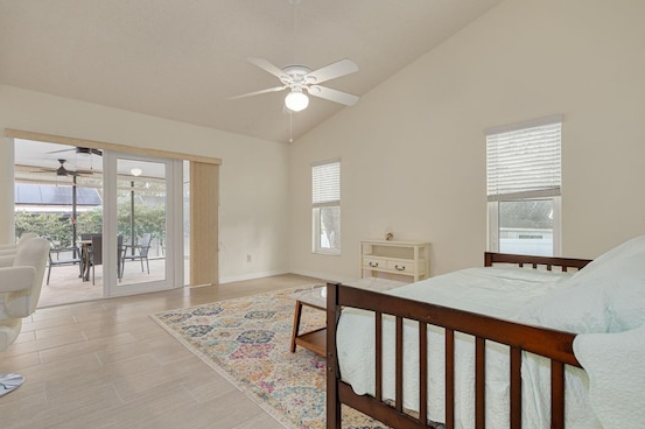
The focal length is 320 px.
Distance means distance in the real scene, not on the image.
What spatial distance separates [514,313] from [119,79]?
4405 millimetres

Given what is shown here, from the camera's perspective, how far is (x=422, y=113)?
14.1 feet

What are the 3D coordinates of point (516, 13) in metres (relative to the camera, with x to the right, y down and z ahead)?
(2.06, -2.14, 3.54)

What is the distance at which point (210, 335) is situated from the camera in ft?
9.60

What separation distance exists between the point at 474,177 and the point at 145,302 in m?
4.32

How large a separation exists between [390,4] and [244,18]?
4.87ft

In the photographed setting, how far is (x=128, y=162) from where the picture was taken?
4433 mm

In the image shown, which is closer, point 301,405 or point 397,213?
point 301,405

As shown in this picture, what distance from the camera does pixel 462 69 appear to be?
3952 millimetres

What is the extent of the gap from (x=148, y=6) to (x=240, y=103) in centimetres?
179

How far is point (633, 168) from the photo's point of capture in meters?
2.91

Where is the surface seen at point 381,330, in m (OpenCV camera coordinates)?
(0.25, 0.49, 1.36)

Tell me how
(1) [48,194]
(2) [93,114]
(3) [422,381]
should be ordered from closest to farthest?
1. (3) [422,381]
2. (2) [93,114]
3. (1) [48,194]

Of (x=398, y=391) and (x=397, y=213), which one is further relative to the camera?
(x=397, y=213)

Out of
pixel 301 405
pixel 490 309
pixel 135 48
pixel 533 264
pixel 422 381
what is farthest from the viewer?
pixel 135 48

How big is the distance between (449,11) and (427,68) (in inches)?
28.8

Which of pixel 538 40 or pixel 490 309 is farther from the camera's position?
pixel 538 40

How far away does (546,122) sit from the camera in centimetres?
333

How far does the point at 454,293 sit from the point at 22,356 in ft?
10.6

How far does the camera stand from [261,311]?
363 centimetres

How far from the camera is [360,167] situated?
16.6ft

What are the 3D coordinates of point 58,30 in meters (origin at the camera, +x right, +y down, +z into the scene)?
(-2.44, -1.69, 2.92)

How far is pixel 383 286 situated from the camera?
2824 millimetres
